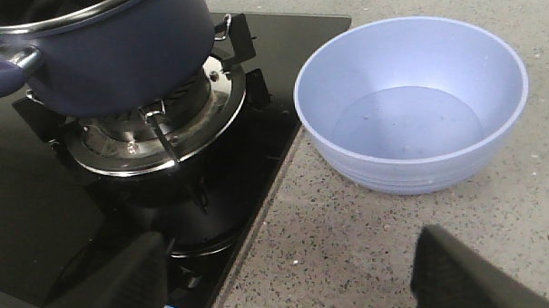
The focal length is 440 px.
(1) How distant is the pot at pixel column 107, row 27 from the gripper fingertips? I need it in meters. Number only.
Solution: 0.240
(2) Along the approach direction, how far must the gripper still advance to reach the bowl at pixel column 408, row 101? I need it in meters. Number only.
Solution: 0.255
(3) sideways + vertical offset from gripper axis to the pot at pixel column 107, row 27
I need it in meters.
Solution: 0.120 left and 0.037 up
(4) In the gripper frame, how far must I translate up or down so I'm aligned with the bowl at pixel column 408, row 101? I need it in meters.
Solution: 0.028 down
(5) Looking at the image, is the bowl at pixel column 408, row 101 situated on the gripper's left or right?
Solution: right
